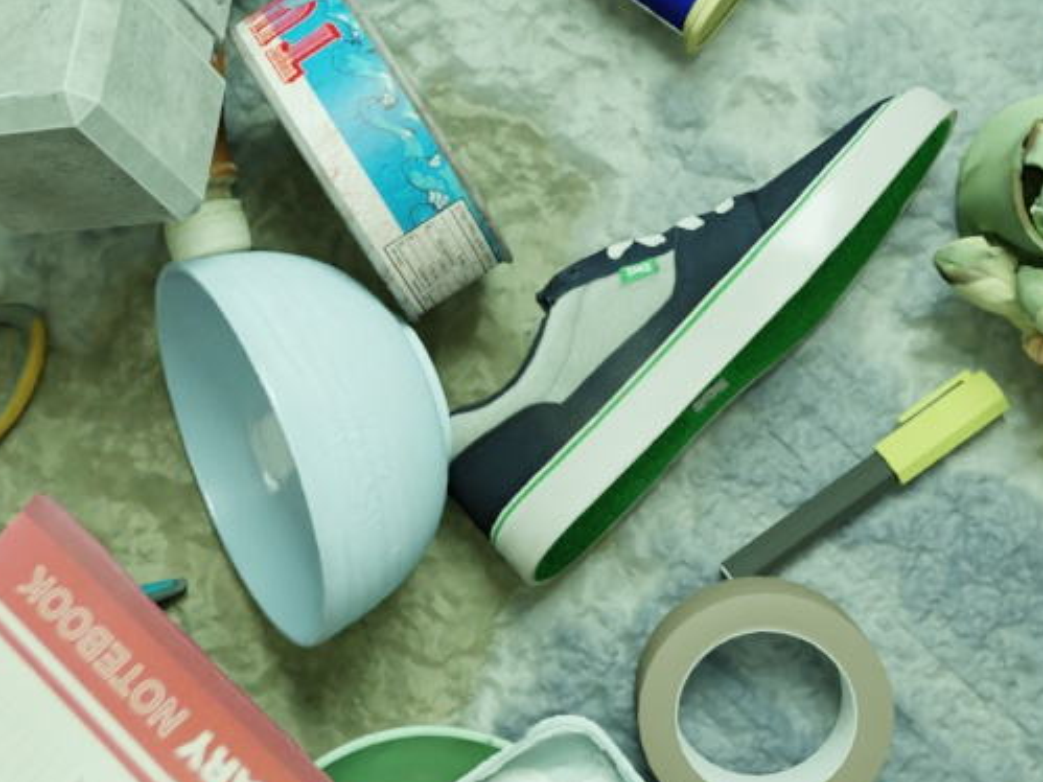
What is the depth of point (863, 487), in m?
0.730
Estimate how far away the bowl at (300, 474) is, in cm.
71.2
